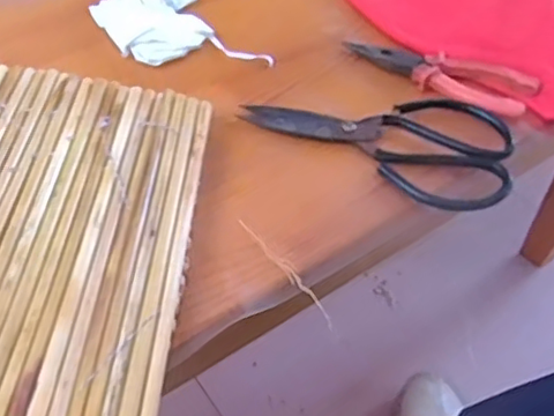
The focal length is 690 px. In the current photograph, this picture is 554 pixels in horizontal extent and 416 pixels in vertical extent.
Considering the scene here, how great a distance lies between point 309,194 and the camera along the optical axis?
516mm

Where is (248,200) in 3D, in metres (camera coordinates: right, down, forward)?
(-0.021, -0.005, 0.497)

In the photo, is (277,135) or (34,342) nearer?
(34,342)

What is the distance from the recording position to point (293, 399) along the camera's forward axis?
0.86 metres

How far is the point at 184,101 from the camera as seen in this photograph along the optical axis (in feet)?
1.73

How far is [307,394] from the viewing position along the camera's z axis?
2.840 feet

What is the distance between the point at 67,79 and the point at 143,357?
256mm

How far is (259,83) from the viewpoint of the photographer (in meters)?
0.58

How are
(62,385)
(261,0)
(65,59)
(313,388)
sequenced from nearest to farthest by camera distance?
(62,385), (65,59), (261,0), (313,388)

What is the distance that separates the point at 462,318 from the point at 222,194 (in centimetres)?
55.6

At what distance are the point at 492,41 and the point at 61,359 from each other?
42.8cm

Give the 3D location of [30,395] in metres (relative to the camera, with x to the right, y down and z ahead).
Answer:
(-0.134, 0.103, 0.358)

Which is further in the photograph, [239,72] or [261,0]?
[261,0]

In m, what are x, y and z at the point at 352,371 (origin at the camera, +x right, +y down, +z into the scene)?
(0.091, 0.205, 0.888)

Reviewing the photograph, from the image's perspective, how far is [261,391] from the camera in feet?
2.83

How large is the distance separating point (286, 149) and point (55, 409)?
0.27 meters

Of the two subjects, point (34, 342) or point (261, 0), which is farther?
point (261, 0)

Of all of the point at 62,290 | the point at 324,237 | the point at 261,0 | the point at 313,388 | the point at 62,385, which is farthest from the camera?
the point at 313,388

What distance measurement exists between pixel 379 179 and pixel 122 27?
0.26m

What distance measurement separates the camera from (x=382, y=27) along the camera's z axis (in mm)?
644

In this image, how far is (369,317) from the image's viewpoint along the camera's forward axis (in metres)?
0.94

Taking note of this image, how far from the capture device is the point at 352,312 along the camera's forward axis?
3.091 feet

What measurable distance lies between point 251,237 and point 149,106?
0.434ft
